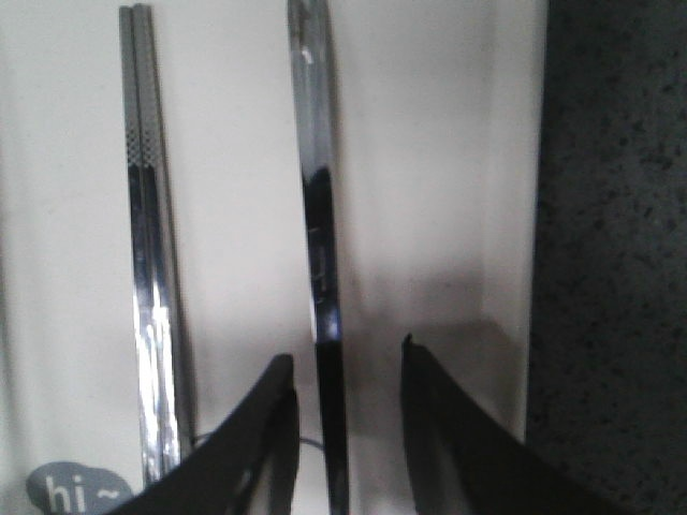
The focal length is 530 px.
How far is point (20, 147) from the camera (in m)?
0.144
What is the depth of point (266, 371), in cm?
10.3
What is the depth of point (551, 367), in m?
0.125
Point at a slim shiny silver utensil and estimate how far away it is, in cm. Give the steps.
Pixel: (163, 392)
Edge pixels: (132, 245), (171, 242)
Span in the image = √((171 − 132)² + (245 − 242)²) = 39 px
True span ≈ 1.0 cm
Distance = focal length × true span / span in the image = 530 × 1.0 / 39 = 13.6 cm
